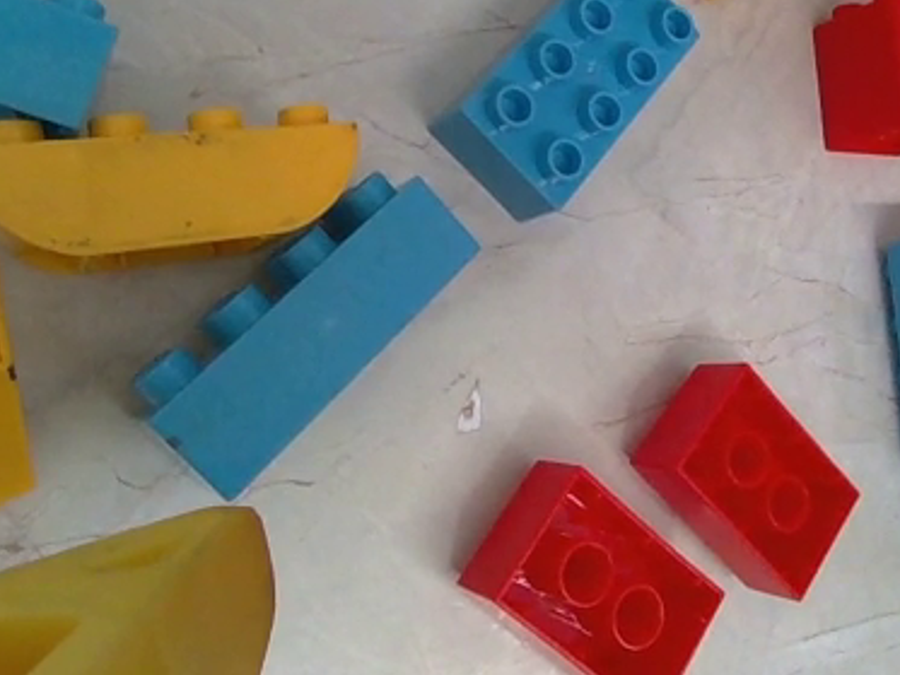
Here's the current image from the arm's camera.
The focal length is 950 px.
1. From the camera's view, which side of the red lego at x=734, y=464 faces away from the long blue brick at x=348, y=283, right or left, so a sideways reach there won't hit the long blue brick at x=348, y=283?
Right.
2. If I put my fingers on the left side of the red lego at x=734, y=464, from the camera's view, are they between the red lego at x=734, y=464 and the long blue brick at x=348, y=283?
Yes.
